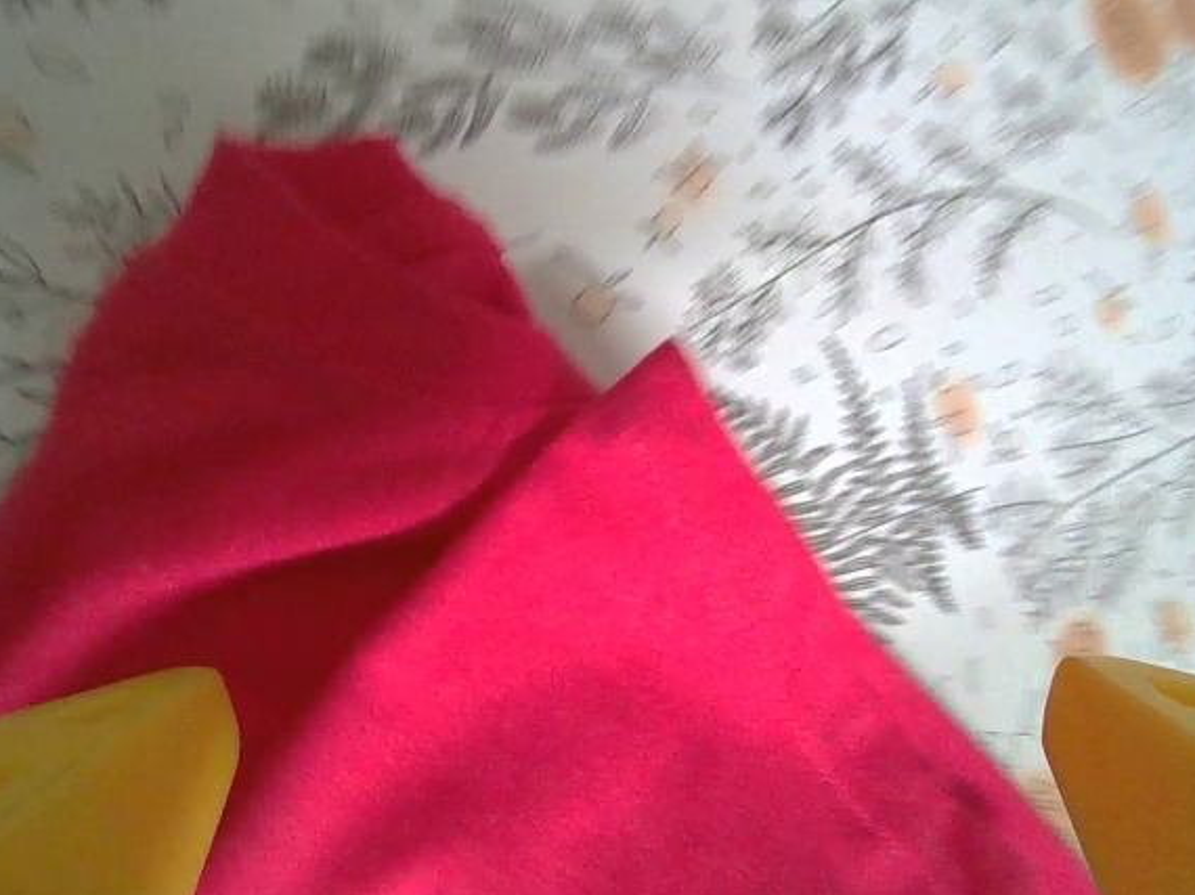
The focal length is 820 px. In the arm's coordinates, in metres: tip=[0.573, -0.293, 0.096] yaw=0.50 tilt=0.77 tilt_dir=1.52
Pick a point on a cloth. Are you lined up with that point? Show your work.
Cloth: pixel (529, 646)
Where the gripper would land if it went straight down: (490, 650)
Offset right in the image ≈ 0.008 m
Offset up in the image ≈ -0.001 m
Image right, in the arm's axes = (cos(yaw), sin(yaw)) = (cos(0.50), sin(0.50)) = (0.878, 0.479)
Image up, in the arm's axes = (-sin(yaw), cos(yaw)) = (-0.479, 0.878)
Move = offset right · image right + offset up · image up = 0.008 · (0.878, 0.479) + (-0.001) · (-0.479, 0.878) = (0.008, 0.003) m
Goal = tip + move = (0.573, -0.293) + (0.008, 0.003) = (0.581, -0.290) m
Length of the move = √(0.008² + 0.003²) = 0.009 m
Lined up (within 0.02 m)? 0.009 < 0.02, so yes
